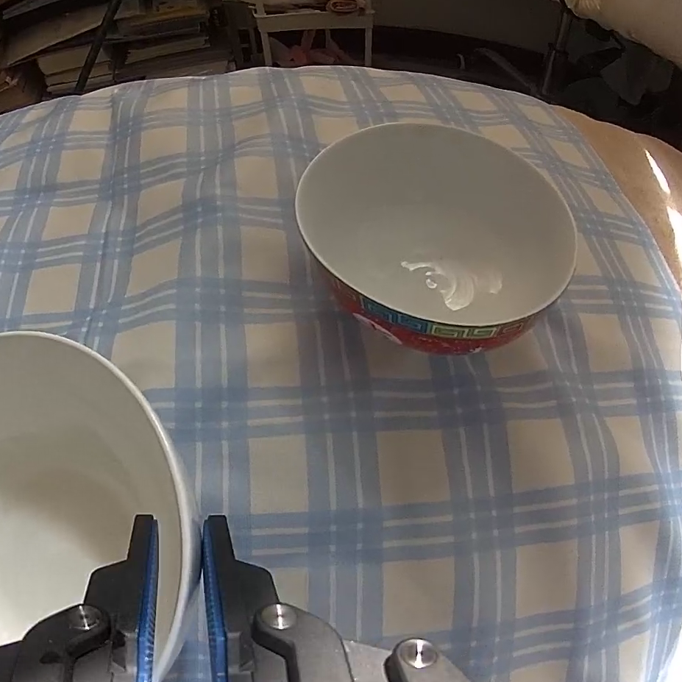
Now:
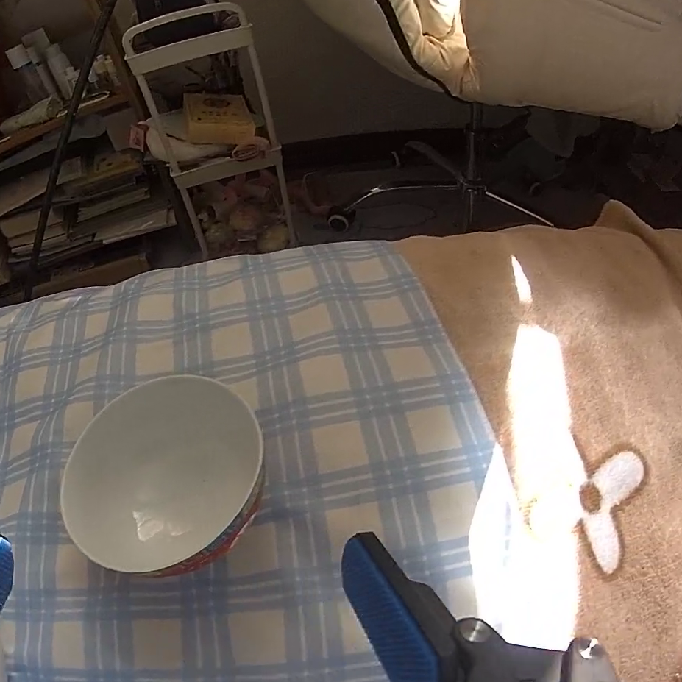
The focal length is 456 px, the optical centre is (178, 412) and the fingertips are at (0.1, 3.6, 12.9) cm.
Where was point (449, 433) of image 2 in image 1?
[650, 272]
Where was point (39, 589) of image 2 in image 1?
[220, 388]
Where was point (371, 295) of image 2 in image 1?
[549, 134]
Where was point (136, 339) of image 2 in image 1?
[310, 110]
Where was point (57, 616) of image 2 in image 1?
[253, 430]
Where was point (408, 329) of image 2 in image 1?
[590, 173]
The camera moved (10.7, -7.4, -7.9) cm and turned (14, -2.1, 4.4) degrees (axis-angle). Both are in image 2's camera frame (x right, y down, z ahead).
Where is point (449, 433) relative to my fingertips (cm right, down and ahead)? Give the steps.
Same point in image 1: (650, 272)
Lens distortion: too large to triangulate
Depth by eye ≈ 22.1 cm
Right of the camera ≈ 15.1 cm
Down from the camera ≈ 1.2 cm
From the fingertips = (right, down, depth) - fingertips = (15.1, 1.2, 22.1) - (0.1, 3.6, 12.9) = (15.0, -2.4, 9.2) cm
Would closing now pinch that exact spot? no
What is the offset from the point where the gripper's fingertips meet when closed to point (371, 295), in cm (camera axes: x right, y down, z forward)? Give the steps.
Same point in image 1: (549, 134)
Lens distortion: too large to triangulate
Depth by eye ≈ 29.5 cm
Right of the camera ≈ 13.7 cm
Down from the camera ≈ -8.3 cm
From the fingertips = (right, down, depth) - fingertips = (13.7, -8.3, 29.5) - (0.1, 3.6, 12.9) = (13.6, -11.9, 16.6) cm
Would closing now pinch that exact spot? no
